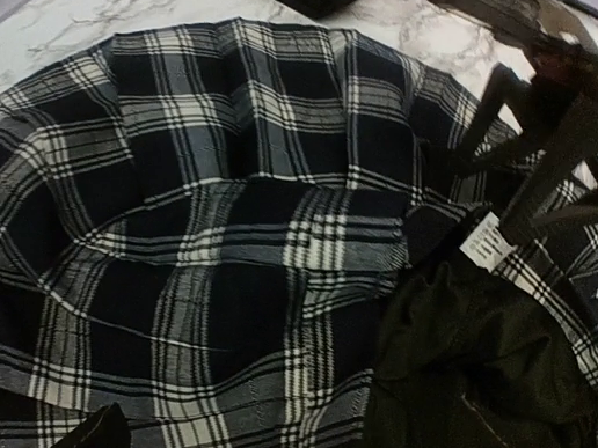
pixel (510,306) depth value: 21.2 centimetres
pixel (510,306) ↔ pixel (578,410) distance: 10.7 centimetres
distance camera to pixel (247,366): 20.0 centimetres
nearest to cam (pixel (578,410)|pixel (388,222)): Pixel (388,222)
